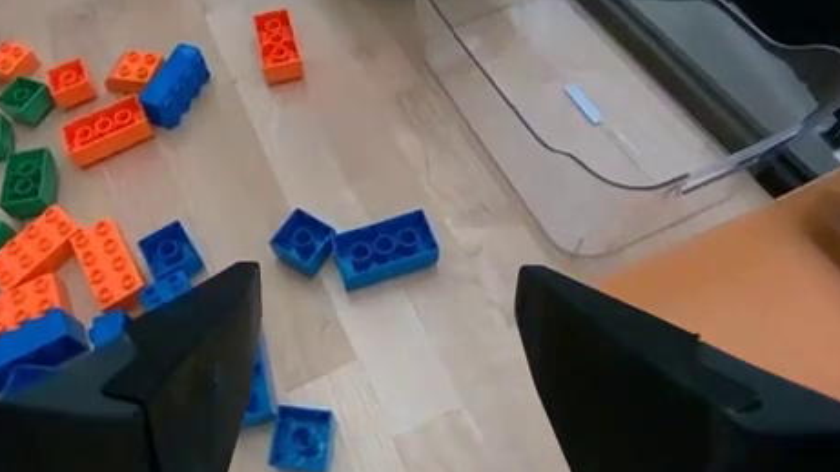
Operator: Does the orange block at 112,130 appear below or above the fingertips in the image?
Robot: above
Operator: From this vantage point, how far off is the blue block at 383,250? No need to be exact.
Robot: 39 cm
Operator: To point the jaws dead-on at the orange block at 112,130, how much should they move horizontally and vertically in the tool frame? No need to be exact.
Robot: left 19 cm; down 7 cm
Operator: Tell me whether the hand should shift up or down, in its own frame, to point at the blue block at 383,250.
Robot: down
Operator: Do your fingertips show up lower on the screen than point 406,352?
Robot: no
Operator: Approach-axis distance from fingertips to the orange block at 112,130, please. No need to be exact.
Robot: 35 cm
